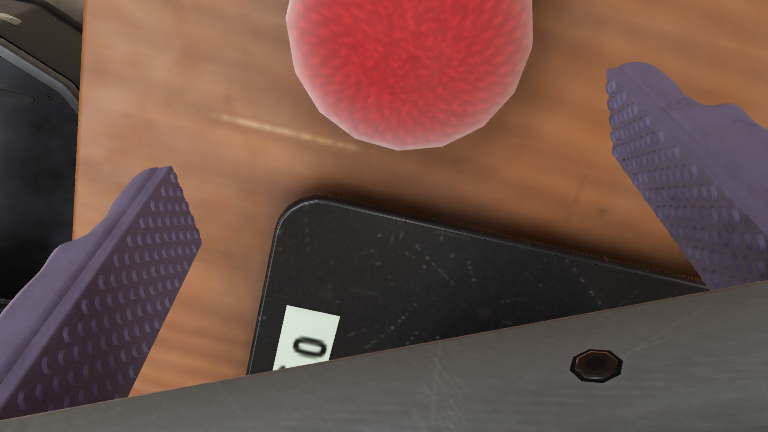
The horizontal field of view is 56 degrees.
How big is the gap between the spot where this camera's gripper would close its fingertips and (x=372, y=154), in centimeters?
11.9

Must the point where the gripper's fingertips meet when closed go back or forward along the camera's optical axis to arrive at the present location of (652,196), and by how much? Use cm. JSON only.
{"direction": "back", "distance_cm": 3.3}

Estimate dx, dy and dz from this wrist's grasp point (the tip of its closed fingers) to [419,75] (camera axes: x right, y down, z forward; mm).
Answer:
(9, -29, 33)

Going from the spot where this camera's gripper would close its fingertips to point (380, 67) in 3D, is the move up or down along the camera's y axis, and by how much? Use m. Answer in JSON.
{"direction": "up", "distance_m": 0.031}

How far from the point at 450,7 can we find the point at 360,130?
0.169ft

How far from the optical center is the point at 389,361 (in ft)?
0.247

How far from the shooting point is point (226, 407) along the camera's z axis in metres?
0.075

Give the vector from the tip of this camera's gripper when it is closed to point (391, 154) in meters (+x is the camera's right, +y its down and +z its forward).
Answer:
(0.001, -0.012, 0.118)

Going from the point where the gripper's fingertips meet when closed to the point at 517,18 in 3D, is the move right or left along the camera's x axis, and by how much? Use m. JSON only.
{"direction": "right", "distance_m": 0.040}

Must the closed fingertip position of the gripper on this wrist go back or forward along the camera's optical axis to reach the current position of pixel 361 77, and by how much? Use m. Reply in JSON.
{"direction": "forward", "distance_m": 0.037}

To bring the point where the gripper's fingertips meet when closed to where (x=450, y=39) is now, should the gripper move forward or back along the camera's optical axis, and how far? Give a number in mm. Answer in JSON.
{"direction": "forward", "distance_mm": 29}

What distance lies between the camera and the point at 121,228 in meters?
0.155

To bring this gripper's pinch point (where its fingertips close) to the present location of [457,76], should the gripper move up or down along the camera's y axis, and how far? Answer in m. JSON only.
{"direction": "up", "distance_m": 0.029}

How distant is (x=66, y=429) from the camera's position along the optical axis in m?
0.078

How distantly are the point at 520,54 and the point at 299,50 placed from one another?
7.1 centimetres

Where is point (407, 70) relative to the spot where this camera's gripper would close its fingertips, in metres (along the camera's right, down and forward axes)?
(0.005, -0.030, 0.032)

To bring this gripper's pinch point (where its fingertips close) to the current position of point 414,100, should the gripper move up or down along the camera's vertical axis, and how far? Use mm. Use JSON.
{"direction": "up", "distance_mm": 22}

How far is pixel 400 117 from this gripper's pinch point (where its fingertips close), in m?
0.047

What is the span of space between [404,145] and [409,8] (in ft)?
0.166

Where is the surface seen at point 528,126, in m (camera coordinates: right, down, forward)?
(0.060, -0.037, 0.296)
